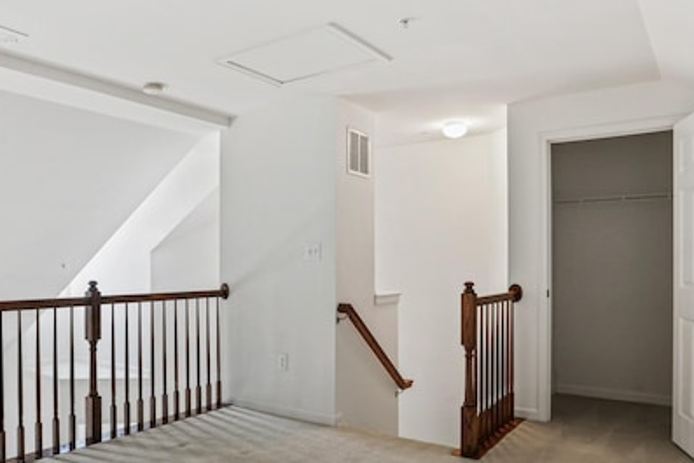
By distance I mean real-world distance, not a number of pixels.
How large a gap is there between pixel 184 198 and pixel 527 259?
3.61m

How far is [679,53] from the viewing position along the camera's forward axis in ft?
11.5

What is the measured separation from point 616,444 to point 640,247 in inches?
79.3

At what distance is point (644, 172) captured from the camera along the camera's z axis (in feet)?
17.7

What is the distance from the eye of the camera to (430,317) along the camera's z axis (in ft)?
20.0

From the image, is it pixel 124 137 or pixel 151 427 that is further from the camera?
pixel 124 137

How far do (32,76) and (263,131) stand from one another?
1.78 m

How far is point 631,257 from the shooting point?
538 centimetres

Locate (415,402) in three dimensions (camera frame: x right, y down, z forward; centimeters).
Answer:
(68, 174, 607)

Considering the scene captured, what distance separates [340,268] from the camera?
4.41m

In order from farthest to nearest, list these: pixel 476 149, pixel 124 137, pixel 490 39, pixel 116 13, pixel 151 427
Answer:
pixel 476 149 > pixel 124 137 > pixel 151 427 > pixel 490 39 > pixel 116 13

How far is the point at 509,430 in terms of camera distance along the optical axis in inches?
164

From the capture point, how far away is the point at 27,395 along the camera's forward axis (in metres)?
6.64

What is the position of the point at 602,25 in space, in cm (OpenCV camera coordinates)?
(125, -101, 323)

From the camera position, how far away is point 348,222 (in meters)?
4.54

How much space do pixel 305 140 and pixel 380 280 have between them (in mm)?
2374

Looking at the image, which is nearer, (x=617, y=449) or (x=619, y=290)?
(x=617, y=449)

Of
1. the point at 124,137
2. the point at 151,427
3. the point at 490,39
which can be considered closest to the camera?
the point at 490,39

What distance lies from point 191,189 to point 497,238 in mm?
3128

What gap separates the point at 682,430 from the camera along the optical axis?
12.5 feet

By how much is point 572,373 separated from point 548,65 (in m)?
2.95

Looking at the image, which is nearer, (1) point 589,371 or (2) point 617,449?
(2) point 617,449

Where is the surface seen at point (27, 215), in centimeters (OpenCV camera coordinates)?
(-275, -14, 492)
